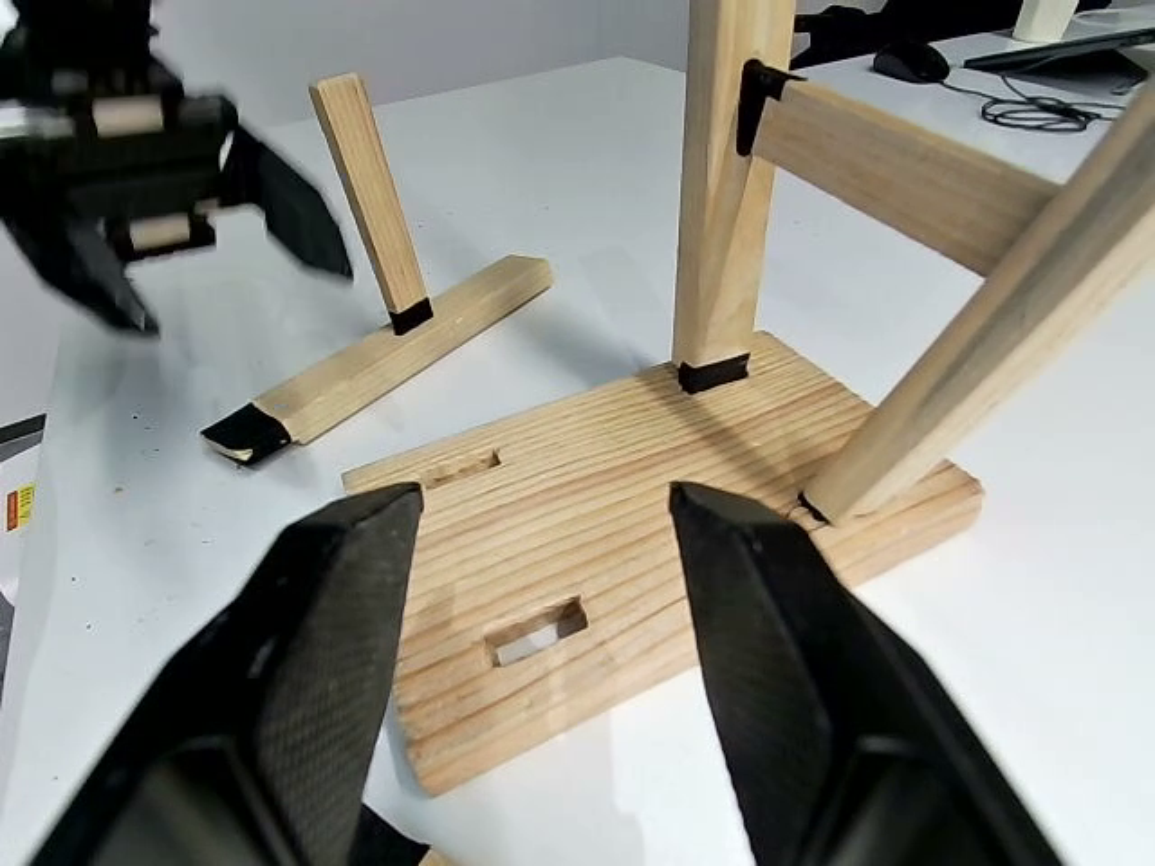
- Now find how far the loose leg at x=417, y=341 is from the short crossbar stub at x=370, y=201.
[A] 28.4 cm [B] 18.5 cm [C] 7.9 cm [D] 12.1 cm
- C
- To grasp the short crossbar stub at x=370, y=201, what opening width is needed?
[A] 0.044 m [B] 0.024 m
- B
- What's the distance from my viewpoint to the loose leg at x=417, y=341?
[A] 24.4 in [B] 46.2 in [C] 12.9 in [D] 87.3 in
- C
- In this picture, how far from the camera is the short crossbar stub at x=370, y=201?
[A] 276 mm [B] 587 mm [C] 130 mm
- A
